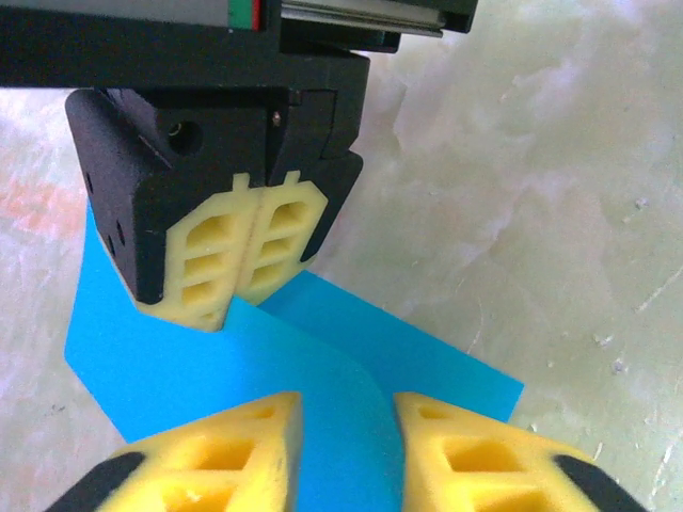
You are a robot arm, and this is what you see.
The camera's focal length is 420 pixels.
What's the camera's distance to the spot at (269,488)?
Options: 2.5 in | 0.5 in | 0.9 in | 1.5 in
2.5 in
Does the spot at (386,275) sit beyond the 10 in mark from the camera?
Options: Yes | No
No
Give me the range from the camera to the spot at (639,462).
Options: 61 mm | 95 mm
95 mm
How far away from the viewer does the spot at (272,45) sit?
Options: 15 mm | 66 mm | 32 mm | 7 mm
66 mm
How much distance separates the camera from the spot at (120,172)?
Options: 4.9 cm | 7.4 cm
7.4 cm
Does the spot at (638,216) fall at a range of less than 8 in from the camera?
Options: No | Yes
Yes
